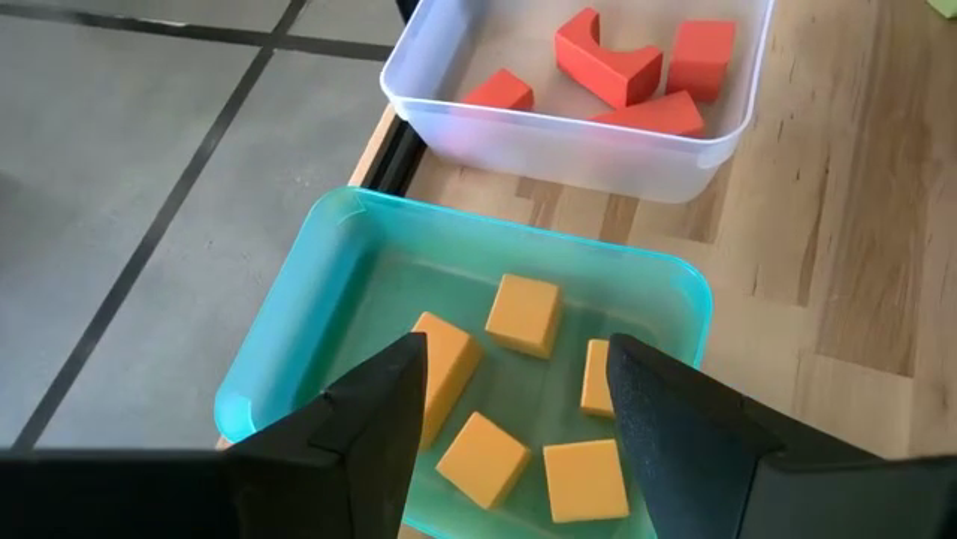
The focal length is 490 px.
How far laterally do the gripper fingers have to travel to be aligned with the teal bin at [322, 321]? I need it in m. 0.097 to the left
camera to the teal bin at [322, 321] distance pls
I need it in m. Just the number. 0.261
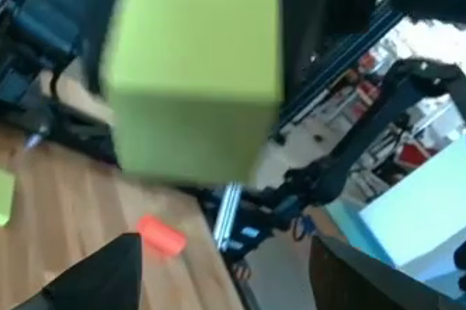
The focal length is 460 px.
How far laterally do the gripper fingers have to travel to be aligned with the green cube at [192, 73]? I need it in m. 0.010 to the left
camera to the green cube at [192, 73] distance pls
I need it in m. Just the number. 0.086
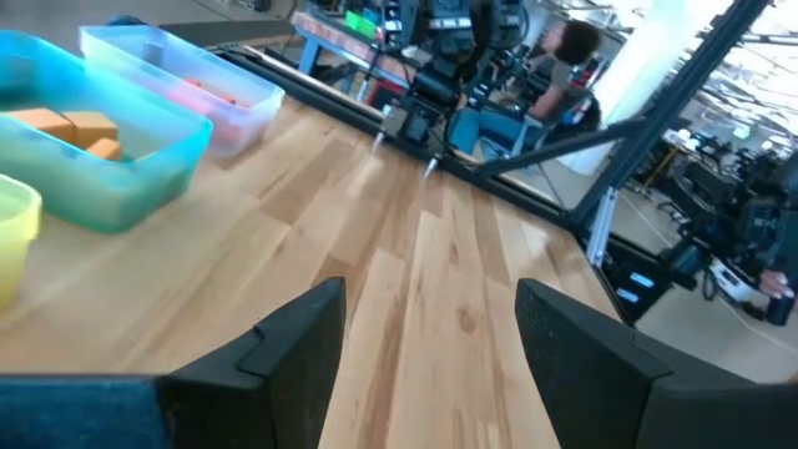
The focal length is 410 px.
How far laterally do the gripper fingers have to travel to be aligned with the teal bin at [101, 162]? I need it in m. 0.202 to the left
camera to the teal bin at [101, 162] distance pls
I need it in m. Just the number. 0.254
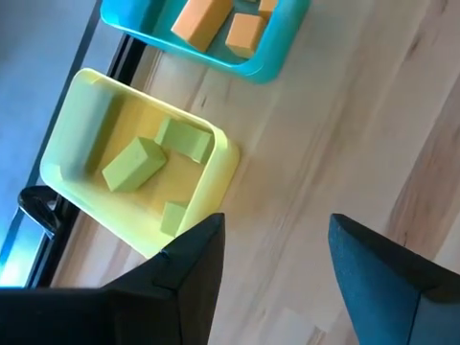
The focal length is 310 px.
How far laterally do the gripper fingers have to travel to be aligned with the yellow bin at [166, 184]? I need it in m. 0.106 to the left
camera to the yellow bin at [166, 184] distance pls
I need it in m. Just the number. 0.337
